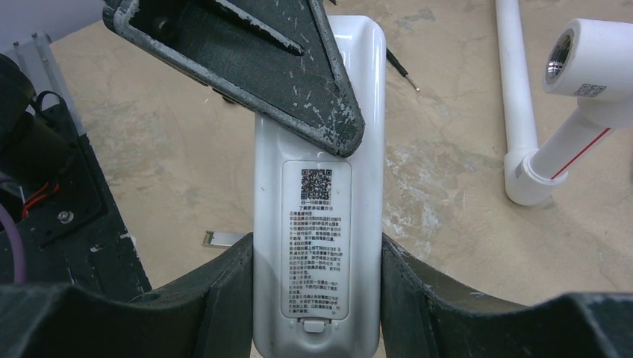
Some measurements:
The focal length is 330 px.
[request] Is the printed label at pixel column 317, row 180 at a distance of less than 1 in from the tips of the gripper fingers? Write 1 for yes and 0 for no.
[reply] 0
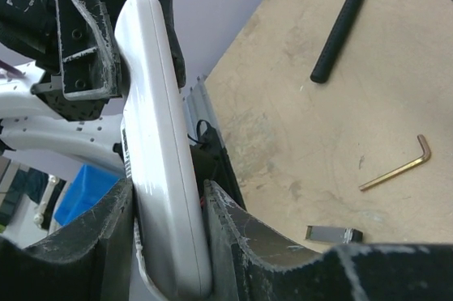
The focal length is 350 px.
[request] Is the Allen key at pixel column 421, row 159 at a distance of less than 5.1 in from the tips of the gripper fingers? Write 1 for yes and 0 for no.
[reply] 0
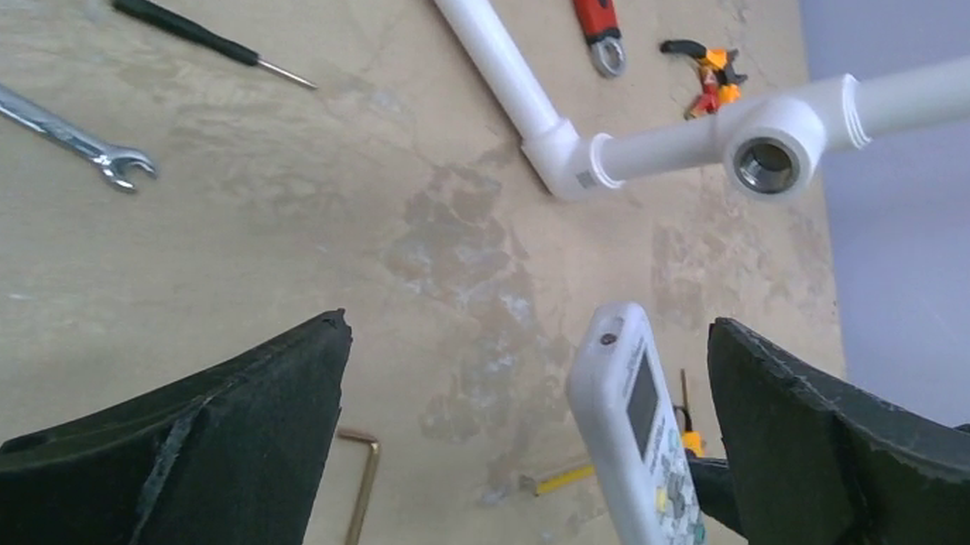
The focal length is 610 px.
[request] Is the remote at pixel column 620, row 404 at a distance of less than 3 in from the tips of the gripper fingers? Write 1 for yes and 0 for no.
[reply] 1
